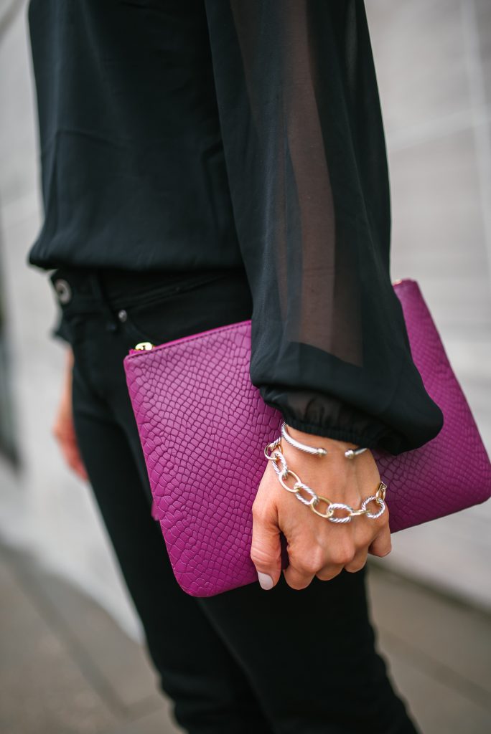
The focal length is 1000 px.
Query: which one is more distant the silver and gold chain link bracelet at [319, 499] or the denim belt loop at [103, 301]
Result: the denim belt loop
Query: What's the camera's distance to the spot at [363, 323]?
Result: about 67 centimetres
